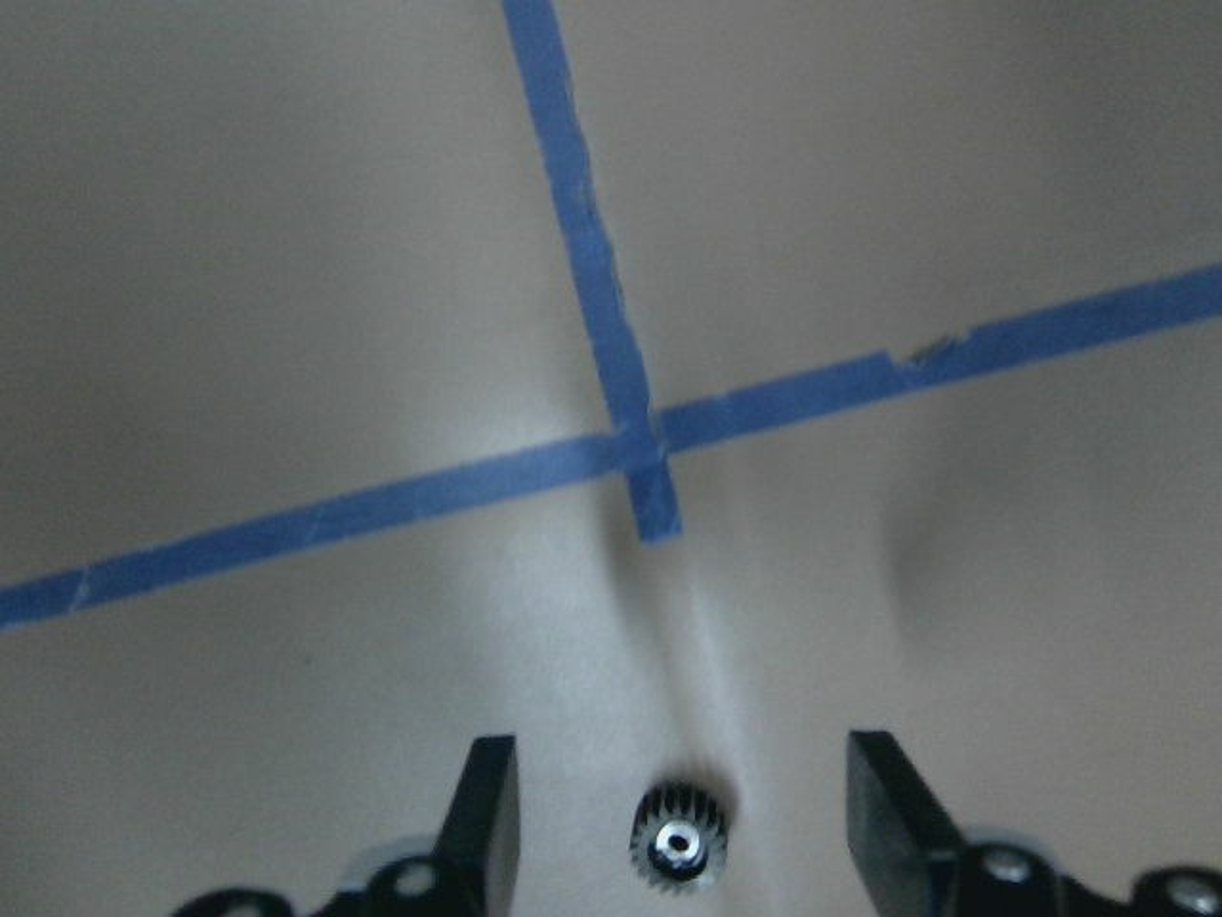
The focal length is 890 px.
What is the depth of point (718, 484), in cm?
19.3
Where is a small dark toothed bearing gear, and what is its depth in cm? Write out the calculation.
Location: (680, 841)
Endpoints: (631, 837), (726, 837)
Size in the image = 726 − 631 = 95 px
True size ≈ 2.2 cm
Distance = focal length × true size / size in the image = 890 × 2.2 / 95 = 20.6 cm
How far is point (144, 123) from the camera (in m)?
0.192
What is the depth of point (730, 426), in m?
0.191
